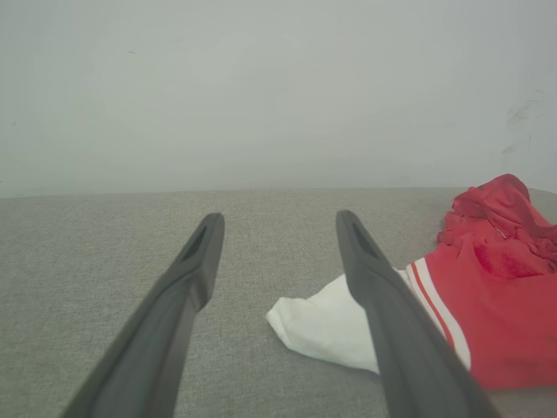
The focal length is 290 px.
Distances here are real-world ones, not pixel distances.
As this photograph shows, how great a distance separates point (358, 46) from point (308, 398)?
0.535m

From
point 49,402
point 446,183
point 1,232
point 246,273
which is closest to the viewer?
point 49,402

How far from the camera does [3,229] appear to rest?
30.0 cm

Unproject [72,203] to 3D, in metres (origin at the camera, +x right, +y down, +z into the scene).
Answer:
(-0.259, -0.007, 0.361)

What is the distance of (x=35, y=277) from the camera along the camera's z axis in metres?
0.242

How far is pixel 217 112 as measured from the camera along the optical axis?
0.515 meters

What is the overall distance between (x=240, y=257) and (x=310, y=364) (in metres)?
0.117

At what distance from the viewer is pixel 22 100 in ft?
1.494

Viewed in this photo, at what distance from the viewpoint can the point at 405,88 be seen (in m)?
0.548

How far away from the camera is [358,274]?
0.080 meters

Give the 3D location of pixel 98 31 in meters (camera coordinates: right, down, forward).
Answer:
(-0.275, -0.271, 0.423)

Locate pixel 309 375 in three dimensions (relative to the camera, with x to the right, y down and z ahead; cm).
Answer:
(2.0, 11.0, 18.7)

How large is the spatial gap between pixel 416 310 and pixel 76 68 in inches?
22.58

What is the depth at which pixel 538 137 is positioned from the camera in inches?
26.40

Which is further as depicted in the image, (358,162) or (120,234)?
(358,162)

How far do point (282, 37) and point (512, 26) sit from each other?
476 millimetres

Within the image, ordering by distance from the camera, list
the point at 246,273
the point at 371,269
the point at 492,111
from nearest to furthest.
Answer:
the point at 371,269, the point at 246,273, the point at 492,111

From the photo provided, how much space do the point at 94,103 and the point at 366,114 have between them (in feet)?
1.622

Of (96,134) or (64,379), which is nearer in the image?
(64,379)

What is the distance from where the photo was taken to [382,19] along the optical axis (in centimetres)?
47.4

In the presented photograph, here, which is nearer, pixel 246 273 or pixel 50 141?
pixel 246 273

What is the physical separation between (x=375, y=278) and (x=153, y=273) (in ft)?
0.744

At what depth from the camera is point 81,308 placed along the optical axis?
21.8 centimetres
